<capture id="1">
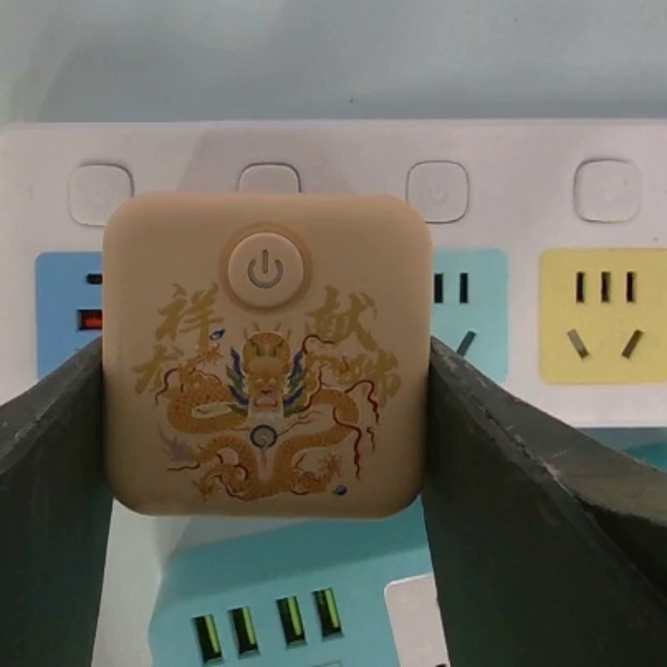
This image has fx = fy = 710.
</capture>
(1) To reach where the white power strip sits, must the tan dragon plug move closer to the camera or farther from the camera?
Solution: farther
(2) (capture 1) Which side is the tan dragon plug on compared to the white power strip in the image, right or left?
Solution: left
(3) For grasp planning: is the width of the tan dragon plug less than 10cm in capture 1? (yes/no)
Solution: yes
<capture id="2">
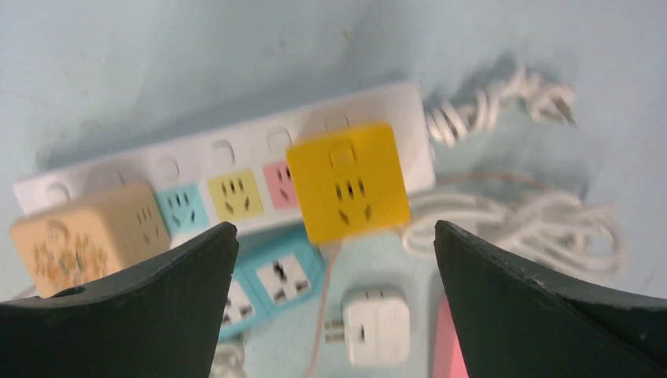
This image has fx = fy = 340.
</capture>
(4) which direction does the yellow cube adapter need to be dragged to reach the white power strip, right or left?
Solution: left
